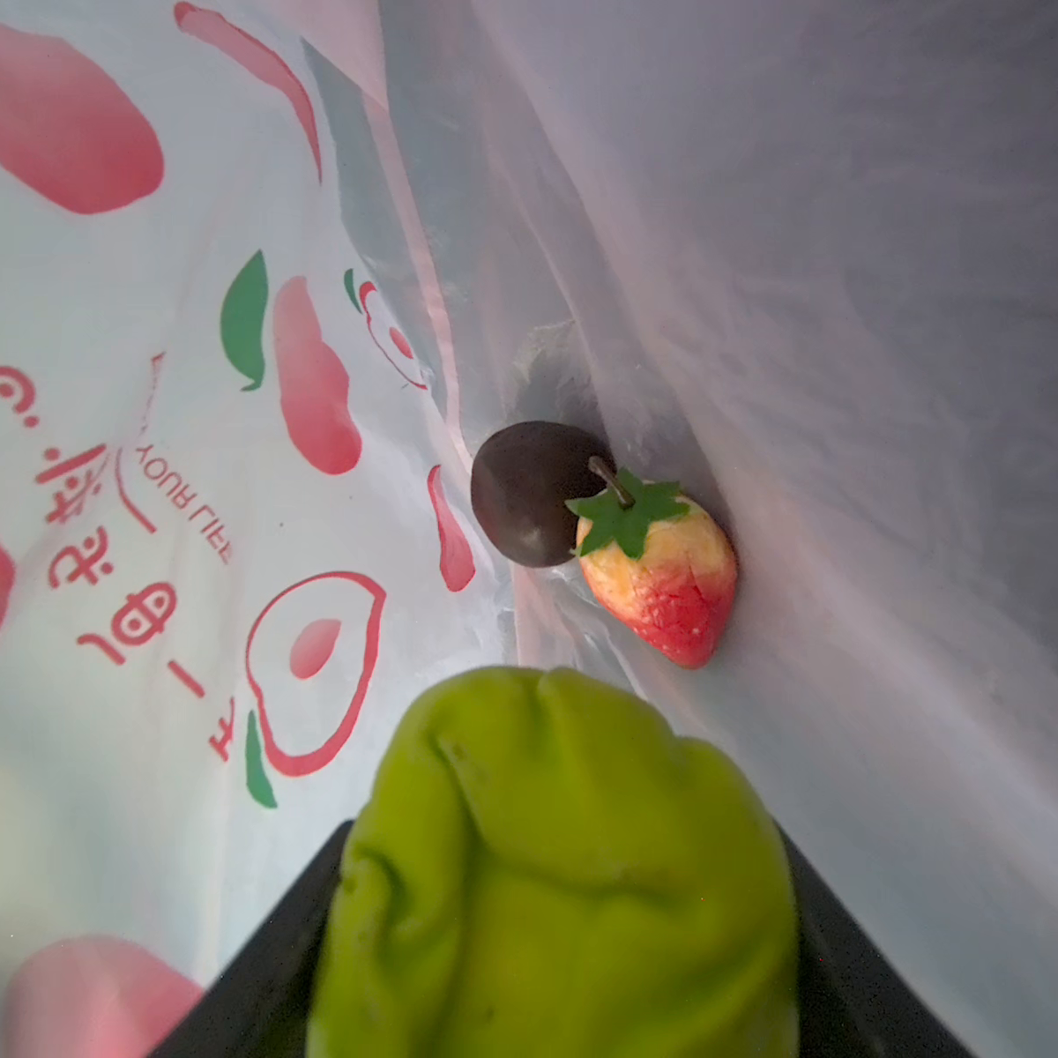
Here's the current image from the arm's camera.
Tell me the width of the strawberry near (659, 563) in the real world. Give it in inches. 2.4in
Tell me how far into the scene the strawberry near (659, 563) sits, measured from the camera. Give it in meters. 0.193m
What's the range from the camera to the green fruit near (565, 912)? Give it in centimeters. 7.1cm
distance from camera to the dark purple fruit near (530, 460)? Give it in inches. 9.2in
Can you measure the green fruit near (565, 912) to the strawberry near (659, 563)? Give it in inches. 5.1in
